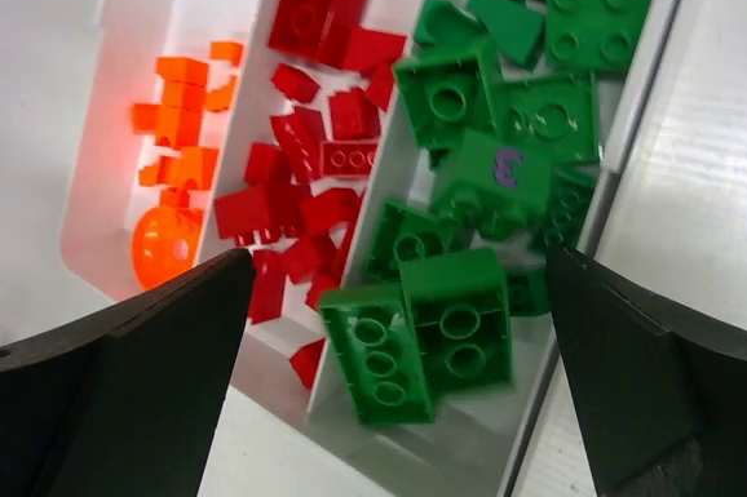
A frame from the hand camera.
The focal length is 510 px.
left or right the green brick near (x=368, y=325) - Left
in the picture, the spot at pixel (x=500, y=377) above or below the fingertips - Below
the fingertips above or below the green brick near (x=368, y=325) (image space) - Above
